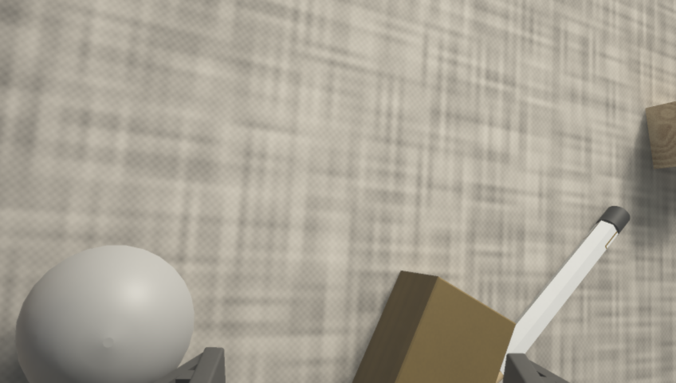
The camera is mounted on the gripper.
Query: Depth to the pencil at (565, 281), please. I need it in millimetres.
Result: 199 millimeters
Query: What translation, sideways and vertical only, points the jaws at the spot at (630, 172)? I need it in millimetres.
Result: 146 millimeters to the right / 25 millimeters up
Query: how should the end effector move to reach the ball at (105, 319), relative to itself
I need it in millimetres.
Result: 57 millimeters to the left / 25 millimeters up / 17 millimeters back
Query: From the tips of the fingers, how far is it to the spot at (451, 158)? I need it in millimetres.
Result: 100 millimeters
Query: Please say distance from gripper finger tip until the spot at (510, 227). I need it in millimetres.
Result: 109 millimeters
Query: Does the TCP fall short of the spot at (630, 172) after 70 millimeters along its heading? Return a boolean.
Result: true
Query: Tell me which way, left or right, the TCP should go for the pencil at (565, 281).
Result: right
